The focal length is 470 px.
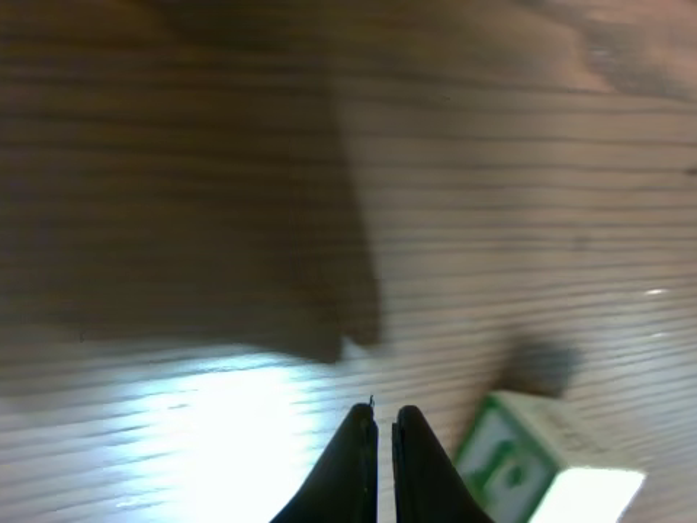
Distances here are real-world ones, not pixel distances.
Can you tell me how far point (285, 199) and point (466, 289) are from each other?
4.9 cm

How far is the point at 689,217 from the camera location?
12.8 centimetres

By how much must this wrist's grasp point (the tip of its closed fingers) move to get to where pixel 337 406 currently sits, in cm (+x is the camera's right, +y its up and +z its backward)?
(-0.9, 0.0, -1.7)

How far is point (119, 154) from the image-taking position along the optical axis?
0.078 m

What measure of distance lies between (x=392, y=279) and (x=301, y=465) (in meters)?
0.051

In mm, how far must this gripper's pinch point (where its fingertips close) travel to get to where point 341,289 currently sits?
30

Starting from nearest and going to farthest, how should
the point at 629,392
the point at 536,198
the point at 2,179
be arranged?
1. the point at 2,179
2. the point at 536,198
3. the point at 629,392

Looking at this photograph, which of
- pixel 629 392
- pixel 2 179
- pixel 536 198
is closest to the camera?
pixel 2 179

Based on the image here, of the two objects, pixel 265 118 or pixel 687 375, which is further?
pixel 687 375

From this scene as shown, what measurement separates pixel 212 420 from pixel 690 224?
0.456ft

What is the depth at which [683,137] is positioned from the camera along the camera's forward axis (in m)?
0.116

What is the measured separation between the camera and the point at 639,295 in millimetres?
133

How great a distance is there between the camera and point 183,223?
0.280 ft

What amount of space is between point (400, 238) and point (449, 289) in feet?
0.064

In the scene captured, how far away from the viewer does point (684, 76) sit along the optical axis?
0.359ft

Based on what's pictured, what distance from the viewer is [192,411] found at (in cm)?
10.0

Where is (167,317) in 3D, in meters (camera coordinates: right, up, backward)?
(-0.034, -0.010, -0.091)

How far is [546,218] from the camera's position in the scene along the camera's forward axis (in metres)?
0.112

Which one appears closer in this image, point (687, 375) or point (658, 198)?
point (658, 198)

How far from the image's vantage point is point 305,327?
101mm

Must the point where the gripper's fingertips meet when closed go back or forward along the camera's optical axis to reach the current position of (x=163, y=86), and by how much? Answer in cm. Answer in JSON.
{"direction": "back", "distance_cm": 1.8}

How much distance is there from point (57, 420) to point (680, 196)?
0.158 m

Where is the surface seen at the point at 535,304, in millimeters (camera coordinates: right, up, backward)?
(49, -11, -121)

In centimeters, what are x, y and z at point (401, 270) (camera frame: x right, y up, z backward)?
(1.2, -0.2, -10.3)

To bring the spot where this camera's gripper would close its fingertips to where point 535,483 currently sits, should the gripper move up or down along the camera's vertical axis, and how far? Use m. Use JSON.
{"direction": "down", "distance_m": 0.018}

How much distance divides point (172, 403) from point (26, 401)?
24 millimetres
